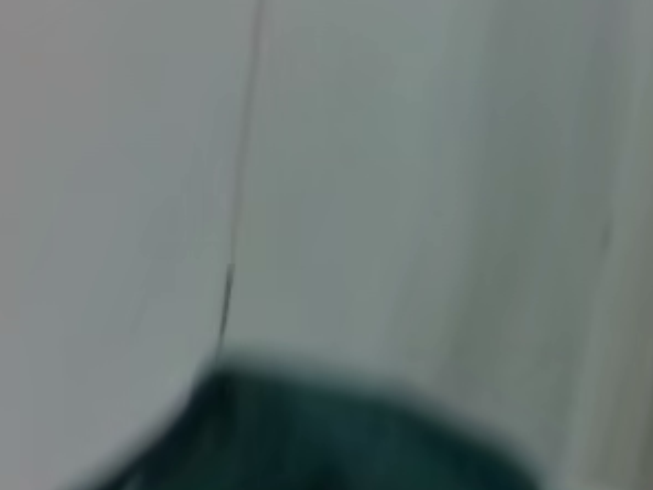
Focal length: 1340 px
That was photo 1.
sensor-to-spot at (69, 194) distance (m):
0.652
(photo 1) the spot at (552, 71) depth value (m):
1.127
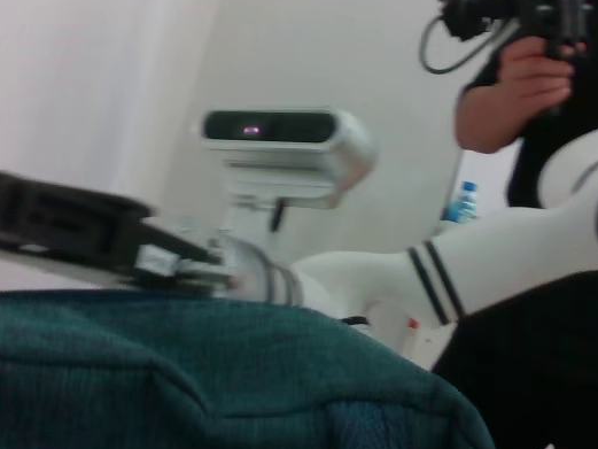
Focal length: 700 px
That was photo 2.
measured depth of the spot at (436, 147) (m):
1.639
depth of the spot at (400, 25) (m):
1.574
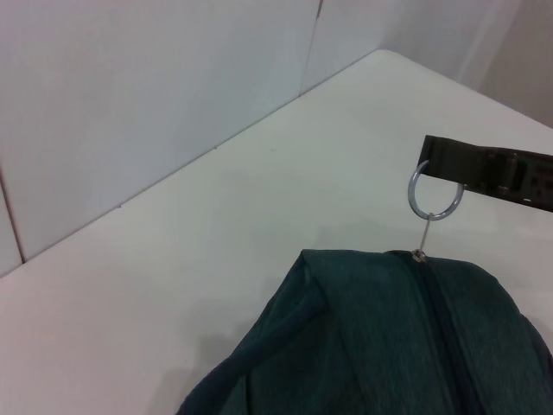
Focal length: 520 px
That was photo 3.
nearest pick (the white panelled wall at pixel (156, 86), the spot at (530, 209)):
white panelled wall at pixel (156, 86)
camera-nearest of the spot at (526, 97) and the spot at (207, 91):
spot at (207, 91)
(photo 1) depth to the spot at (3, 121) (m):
0.604
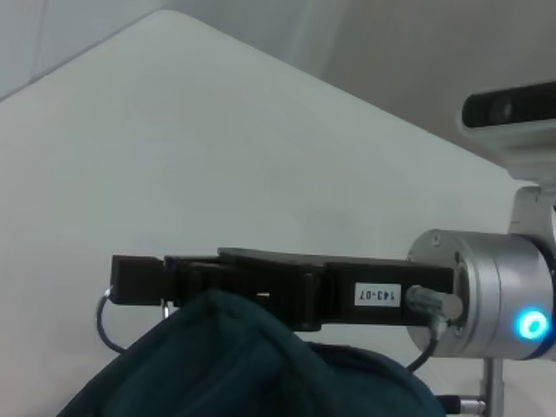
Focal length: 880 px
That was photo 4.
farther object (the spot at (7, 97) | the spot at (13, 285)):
spot at (7, 97)
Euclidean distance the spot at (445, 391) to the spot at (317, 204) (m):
0.173
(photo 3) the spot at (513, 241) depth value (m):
0.553
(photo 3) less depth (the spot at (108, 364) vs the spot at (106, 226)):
spot at (108, 364)
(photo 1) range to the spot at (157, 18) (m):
0.673
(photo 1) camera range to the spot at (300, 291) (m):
0.863
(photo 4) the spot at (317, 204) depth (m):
0.671
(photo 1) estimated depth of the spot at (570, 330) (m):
1.325
